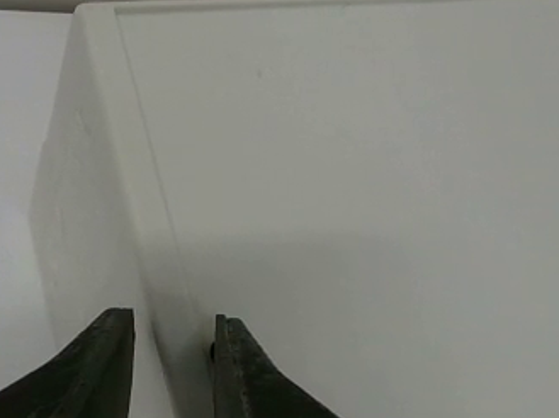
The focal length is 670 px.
From where the picture was taken, the white drawer box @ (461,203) is about 182 mm away.
The sideways correction needed to align the end effector with the white drawer box is 78 mm to the right.
